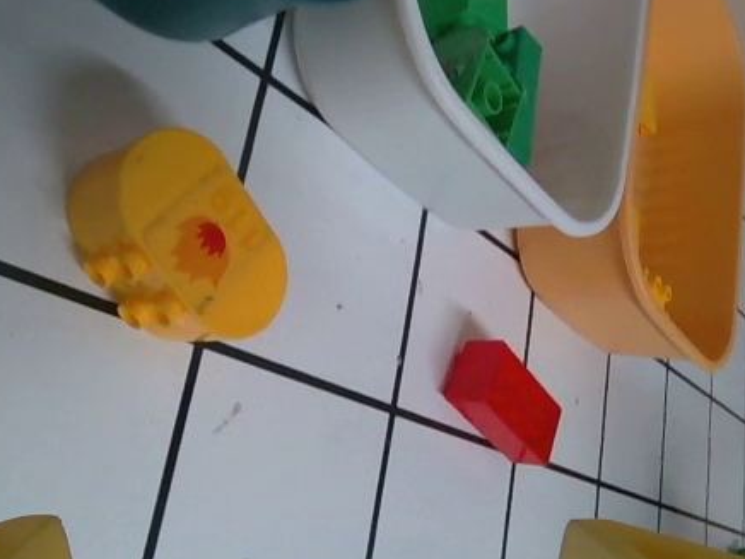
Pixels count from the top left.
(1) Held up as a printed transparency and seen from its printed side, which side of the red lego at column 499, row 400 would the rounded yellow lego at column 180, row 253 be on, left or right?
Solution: left
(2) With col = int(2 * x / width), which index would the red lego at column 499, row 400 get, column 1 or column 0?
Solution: column 1
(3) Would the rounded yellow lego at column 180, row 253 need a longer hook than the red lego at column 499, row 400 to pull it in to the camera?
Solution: no
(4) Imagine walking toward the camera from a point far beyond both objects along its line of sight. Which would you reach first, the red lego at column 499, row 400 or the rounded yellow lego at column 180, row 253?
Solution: the red lego
